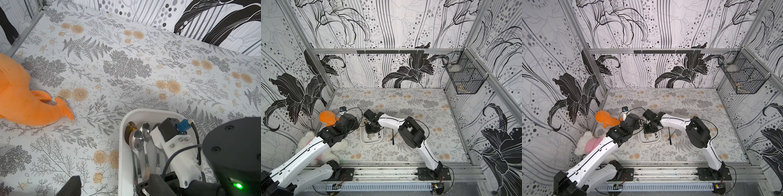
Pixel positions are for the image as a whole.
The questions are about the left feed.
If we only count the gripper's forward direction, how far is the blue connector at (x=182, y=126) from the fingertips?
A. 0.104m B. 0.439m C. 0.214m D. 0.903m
A
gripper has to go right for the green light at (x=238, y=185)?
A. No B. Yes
B
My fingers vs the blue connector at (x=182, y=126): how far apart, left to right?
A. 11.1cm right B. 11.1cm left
A
